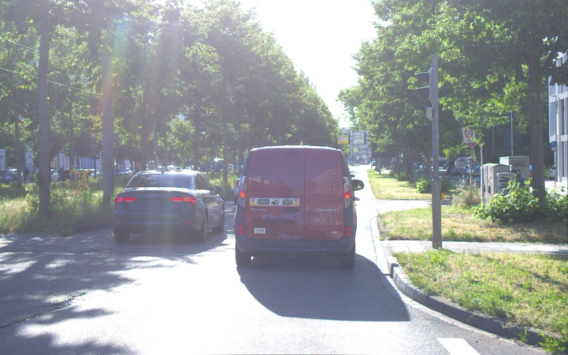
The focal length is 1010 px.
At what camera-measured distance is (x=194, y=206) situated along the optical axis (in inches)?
715

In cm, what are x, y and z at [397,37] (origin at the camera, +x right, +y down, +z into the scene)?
(586, -689, 5155)

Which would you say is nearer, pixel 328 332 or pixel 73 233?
pixel 328 332

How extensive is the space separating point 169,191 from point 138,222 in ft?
2.56

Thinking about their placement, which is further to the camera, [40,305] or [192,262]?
[192,262]

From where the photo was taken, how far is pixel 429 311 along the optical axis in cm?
1103

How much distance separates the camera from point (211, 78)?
3296cm

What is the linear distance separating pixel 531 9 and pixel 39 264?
9.94 meters

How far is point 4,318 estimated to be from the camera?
32.5 ft

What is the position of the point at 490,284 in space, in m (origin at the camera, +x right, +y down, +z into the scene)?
(2.49, 1.31, 12.14)

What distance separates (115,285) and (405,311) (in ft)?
12.2

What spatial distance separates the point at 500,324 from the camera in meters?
9.57

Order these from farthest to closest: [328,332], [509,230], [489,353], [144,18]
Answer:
1. [144,18]
2. [509,230]
3. [328,332]
4. [489,353]

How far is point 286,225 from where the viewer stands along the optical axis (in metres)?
13.7

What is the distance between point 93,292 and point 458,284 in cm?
428

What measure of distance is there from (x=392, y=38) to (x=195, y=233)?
45039 mm

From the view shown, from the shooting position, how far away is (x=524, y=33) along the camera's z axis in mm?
22880

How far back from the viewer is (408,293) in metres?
12.4

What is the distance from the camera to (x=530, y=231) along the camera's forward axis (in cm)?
2075

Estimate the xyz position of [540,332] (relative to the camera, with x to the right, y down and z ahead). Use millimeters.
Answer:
(2310, 1406, 9050)

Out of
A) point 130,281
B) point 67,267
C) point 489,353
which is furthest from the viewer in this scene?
point 67,267

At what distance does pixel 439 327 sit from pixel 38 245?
1022 centimetres

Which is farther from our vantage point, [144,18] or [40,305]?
[144,18]
